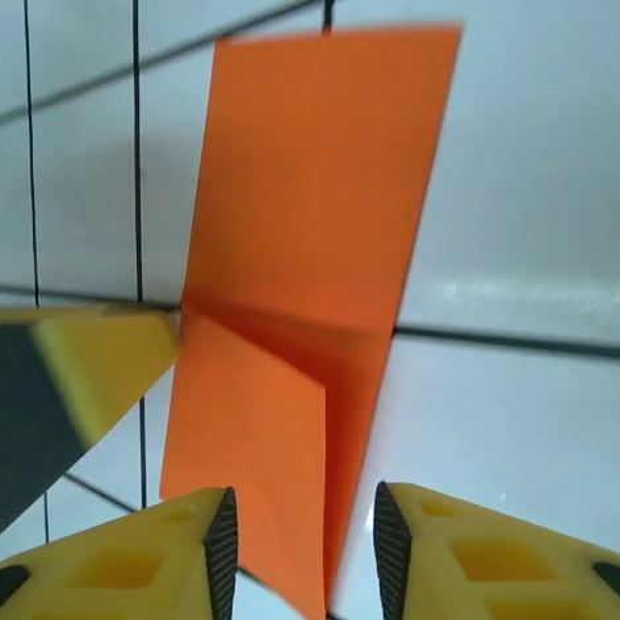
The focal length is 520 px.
[INFO] shift to point the fingers at the orange paper sheet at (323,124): 6 mm to the right, 55 mm up
[INFO] the orange paper sheet approach depth from the jaw tips: 104 mm
